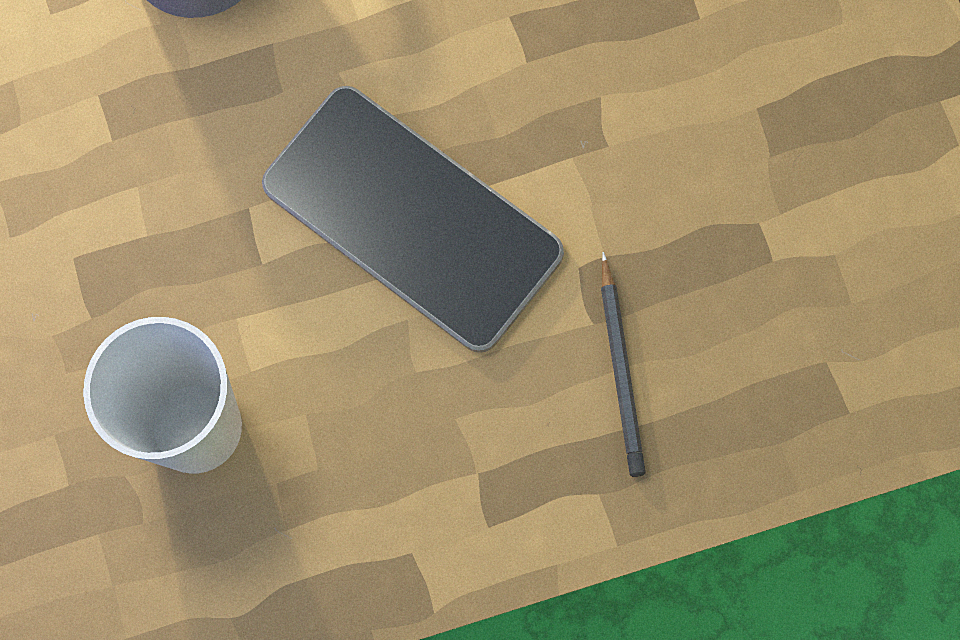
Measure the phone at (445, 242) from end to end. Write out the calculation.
True size: about 15.3 cm
Opposite edges: (299, 131), (527, 304)
Size in the image = sqrt((527 - 299)^2 + (304 - 131)^2) = 286 px
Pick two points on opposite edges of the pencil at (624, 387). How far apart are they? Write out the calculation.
True size: about 11.8 cm
Opposite edges: (603, 252), (638, 476)
Size in the image = sqrt((638 - 603)^2 + (476 - 252)^2) = 227 px
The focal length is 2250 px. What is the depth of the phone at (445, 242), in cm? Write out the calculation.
Distance from the camera = focal length * true size / size in the image = 2250 * 15.3 / 286 = 120.4 cm
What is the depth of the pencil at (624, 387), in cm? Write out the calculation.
Distance from the camera = focal length * true size / size in the image = 2250 * 11.8 / 227 = 117.0 cm
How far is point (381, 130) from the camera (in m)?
1.176
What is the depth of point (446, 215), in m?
1.163
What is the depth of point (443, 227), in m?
1.161
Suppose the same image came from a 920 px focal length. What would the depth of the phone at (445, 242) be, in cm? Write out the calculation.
Distance from the camera = focal length * true size / size in the image = 920 * 15.3 / 286 = 49.2 cm
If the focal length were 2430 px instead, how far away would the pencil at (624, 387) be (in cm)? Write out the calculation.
Distance from the camera = focal length * true size / size in the image = 2430 * 11.8 / 227 = 126.3 cm
